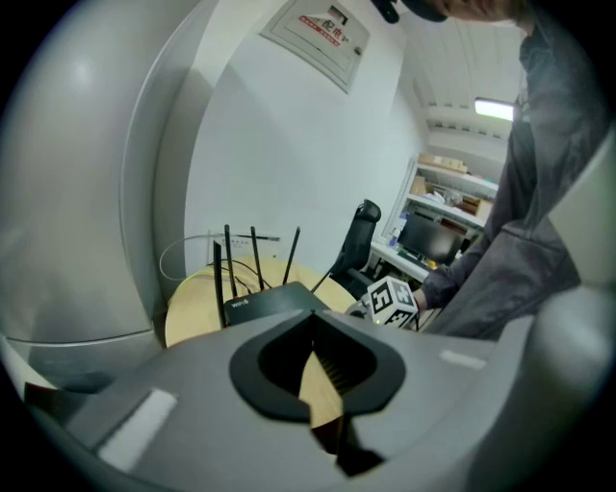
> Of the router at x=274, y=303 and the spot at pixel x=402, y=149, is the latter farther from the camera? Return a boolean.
true
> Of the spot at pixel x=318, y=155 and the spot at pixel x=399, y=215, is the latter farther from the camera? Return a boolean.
true
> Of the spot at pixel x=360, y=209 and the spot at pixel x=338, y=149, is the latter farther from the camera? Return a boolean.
false
